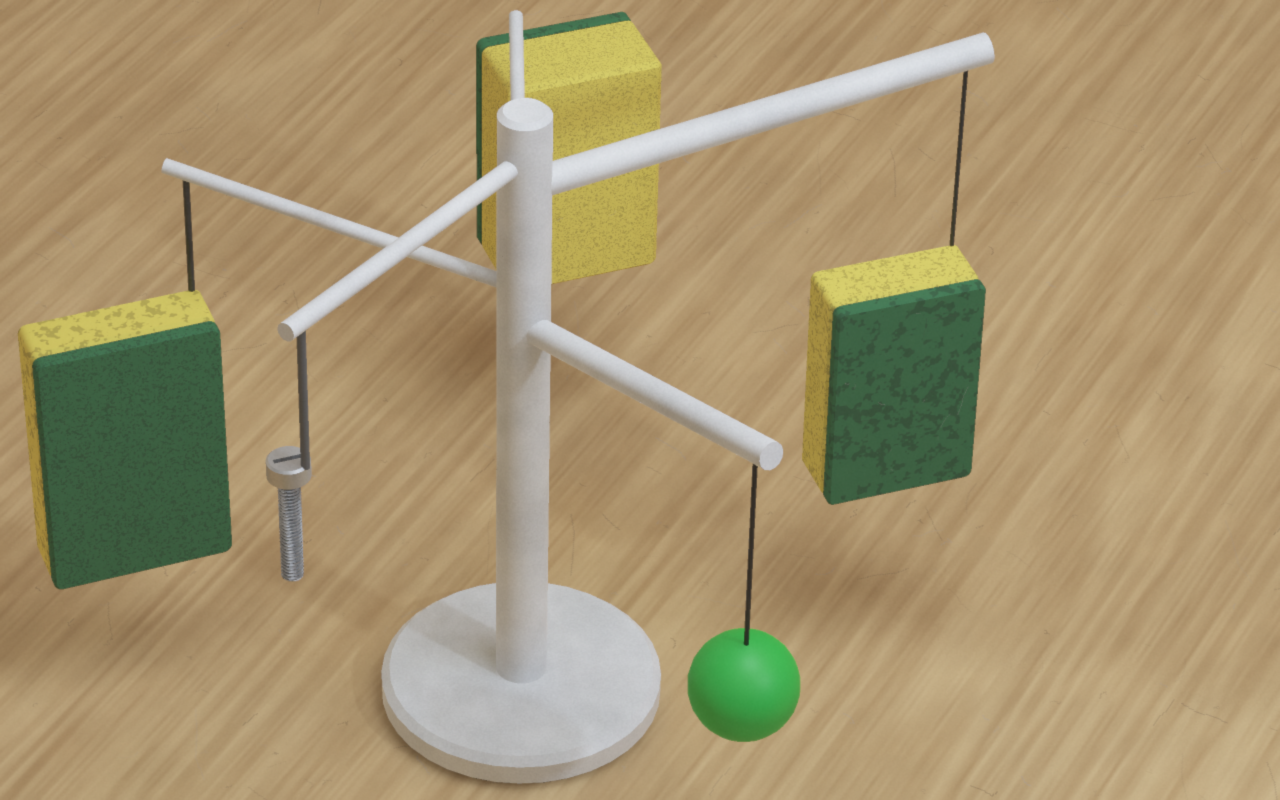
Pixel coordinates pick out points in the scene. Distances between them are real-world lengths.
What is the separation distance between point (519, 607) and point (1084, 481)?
0.900ft

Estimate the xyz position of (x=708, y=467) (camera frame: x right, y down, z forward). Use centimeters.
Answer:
(2.8, 2.8, 175.6)

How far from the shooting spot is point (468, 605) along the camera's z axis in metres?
1.663

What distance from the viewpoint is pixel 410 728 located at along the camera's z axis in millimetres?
1610

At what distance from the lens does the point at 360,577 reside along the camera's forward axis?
169.7 cm

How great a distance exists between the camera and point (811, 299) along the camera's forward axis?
157.7 cm

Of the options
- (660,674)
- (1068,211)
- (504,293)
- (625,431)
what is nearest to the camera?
(504,293)

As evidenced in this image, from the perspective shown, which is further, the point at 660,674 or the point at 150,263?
the point at 150,263

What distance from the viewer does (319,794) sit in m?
1.598

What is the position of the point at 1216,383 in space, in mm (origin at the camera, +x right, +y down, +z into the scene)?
(242, -7, 1808)

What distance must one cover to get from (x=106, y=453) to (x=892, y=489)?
29.2cm

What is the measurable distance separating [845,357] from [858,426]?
34mm

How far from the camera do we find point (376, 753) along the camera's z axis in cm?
161.6

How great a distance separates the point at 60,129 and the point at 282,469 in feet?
1.773

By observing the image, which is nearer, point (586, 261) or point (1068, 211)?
point (586, 261)

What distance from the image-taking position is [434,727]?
160.7 centimetres

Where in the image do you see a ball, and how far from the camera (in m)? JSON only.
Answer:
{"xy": [743, 685], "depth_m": 1.489}

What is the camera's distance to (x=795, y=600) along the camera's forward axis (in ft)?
5.549
